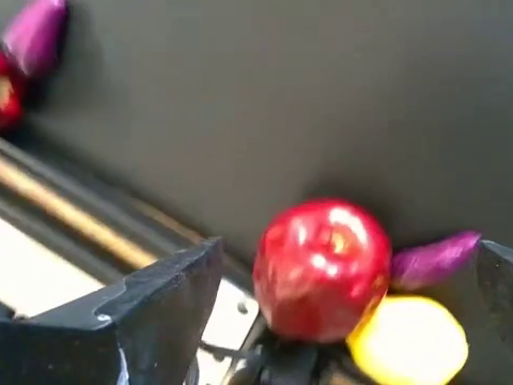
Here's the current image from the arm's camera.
Going sideways from the left border of the picture to the red apple near [322, 266], would the path cross the yellow lemon near [409, 341]'s horizontal position?
A) no B) yes
A)
Which side of the frame, right or left, would you cut away to lose the red apple near [322, 266] while keeping the yellow lemon near [409, 341]?
A) left B) right
A)
If the picture were flipped upside down, would the red apple near [322, 266] be below the yellow lemon near [409, 341]?
A) yes B) no
A)
